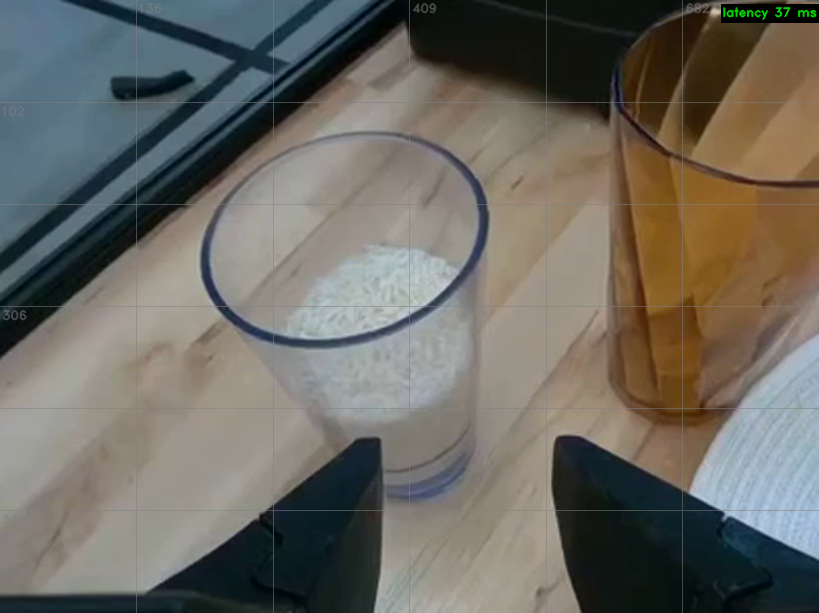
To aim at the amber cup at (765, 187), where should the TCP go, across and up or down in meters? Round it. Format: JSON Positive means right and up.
{"right_m": 0.08, "up_m": 0.04}
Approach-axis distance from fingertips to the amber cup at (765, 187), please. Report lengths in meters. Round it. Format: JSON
{"value_m": 0.08}
